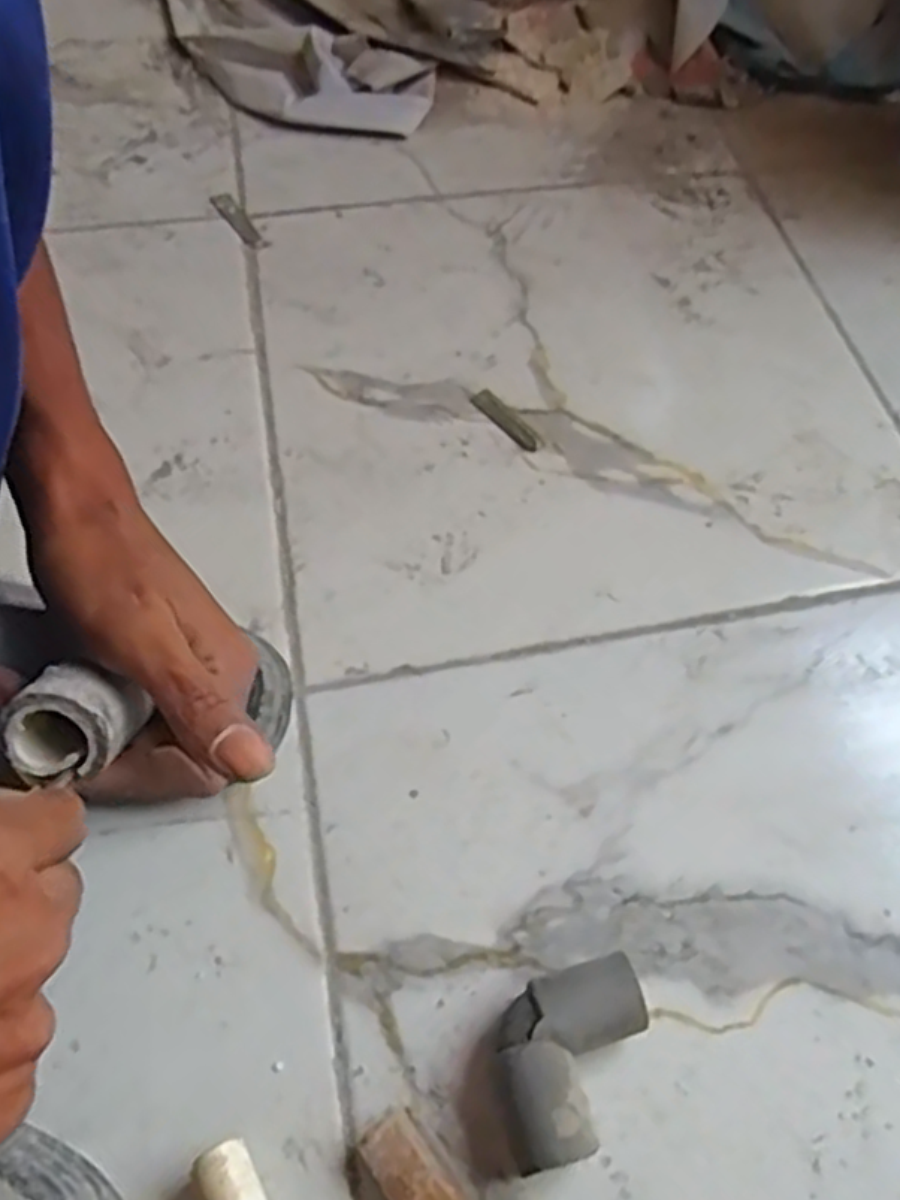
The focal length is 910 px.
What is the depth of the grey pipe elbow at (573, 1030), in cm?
37.8
